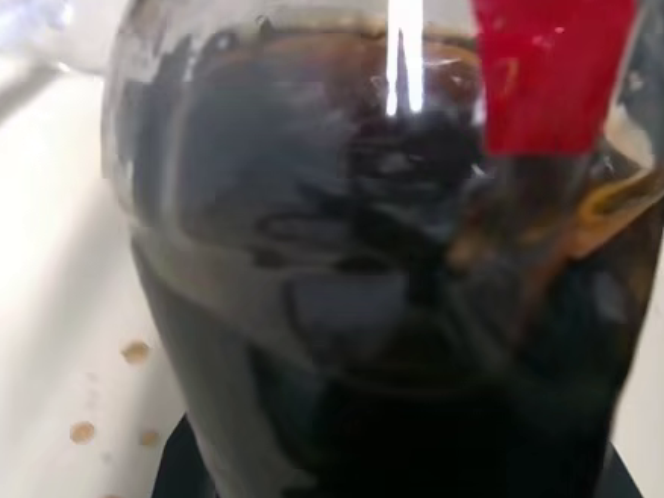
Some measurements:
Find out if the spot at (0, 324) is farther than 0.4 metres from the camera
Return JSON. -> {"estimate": false}
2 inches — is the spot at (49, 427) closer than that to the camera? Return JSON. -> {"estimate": false}
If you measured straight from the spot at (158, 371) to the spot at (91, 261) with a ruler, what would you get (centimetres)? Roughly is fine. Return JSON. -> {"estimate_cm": 5}
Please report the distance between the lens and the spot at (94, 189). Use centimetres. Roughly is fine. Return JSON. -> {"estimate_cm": 21}
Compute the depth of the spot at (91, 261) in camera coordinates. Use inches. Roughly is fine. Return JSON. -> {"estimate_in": 7}
